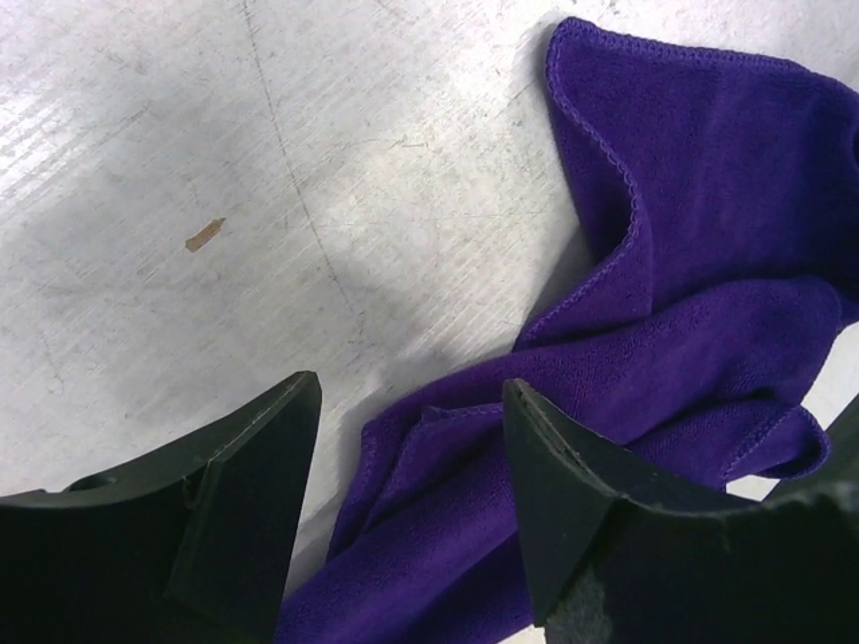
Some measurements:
the purple towel at column 712, row 167 less than 6.6 cm from the end effector fingertips No.
